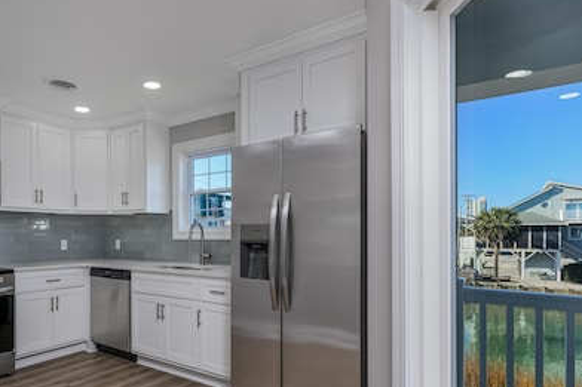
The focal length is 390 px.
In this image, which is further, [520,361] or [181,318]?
[181,318]

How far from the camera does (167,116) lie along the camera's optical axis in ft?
13.5

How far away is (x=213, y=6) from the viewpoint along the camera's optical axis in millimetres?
2281

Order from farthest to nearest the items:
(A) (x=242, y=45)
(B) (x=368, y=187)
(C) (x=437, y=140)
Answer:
(A) (x=242, y=45), (B) (x=368, y=187), (C) (x=437, y=140)

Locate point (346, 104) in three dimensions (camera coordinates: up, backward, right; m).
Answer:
(0.54, -2.62, 0.32)

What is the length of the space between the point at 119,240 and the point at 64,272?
3.37 ft

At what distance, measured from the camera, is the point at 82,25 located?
2.33 meters

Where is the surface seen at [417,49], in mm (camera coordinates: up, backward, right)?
(513, -1600, 440)

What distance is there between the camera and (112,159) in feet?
13.7

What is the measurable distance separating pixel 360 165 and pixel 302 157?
14.3 inches

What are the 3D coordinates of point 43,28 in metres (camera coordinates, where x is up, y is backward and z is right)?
(1.02, -2.31, -1.53)

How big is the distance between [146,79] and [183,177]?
1216 millimetres

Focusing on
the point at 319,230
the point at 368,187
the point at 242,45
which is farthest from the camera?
the point at 242,45

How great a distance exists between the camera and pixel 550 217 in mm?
1129

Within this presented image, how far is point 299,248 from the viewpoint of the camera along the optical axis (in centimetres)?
234

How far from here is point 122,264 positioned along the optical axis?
3693mm

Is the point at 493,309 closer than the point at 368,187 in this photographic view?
Yes

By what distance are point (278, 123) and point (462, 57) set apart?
1.44m

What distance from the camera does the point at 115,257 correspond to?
451cm

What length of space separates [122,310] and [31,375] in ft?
3.06

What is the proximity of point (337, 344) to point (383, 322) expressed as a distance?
560 mm

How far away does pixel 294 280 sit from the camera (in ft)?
7.67

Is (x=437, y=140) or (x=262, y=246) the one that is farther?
(x=262, y=246)
